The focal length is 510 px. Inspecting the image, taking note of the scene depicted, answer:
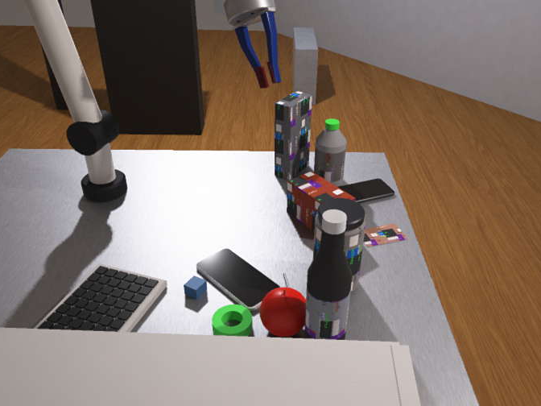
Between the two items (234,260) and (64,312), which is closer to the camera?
(64,312)

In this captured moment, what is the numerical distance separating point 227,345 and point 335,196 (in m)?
0.591

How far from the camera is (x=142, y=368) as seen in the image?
1.236ft

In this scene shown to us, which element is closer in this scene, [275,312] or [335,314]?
[335,314]

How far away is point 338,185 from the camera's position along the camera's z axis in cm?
113.0

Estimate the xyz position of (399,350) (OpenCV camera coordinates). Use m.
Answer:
(0.099, 0.114, 0.386)

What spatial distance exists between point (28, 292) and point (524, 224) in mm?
2187

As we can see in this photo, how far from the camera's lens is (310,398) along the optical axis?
35.3 cm

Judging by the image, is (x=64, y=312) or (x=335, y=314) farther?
(x=64, y=312)

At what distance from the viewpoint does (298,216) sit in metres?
1.012

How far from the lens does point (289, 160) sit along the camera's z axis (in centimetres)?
112.3

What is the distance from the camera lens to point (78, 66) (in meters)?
0.961

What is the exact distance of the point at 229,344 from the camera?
39.4cm

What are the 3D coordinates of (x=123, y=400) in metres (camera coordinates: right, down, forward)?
(-0.100, 0.135, 0.354)

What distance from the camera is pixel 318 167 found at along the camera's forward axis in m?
1.112

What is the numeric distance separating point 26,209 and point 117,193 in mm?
179

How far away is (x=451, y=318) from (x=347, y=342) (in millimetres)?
1611
